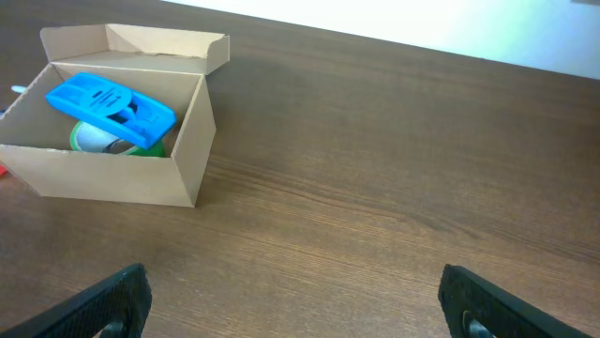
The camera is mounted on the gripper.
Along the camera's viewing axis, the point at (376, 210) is 39 centimetres out.
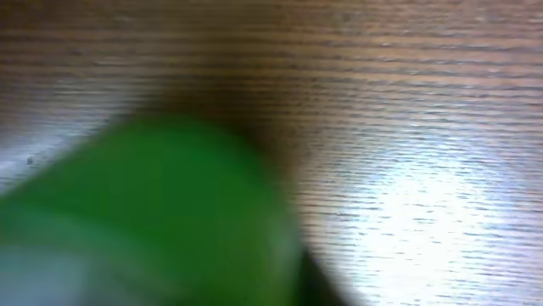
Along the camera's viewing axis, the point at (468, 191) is 8 centimetres out.
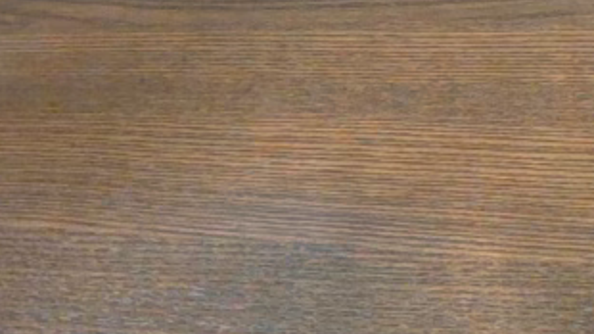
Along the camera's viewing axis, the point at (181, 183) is 25 centimetres out.
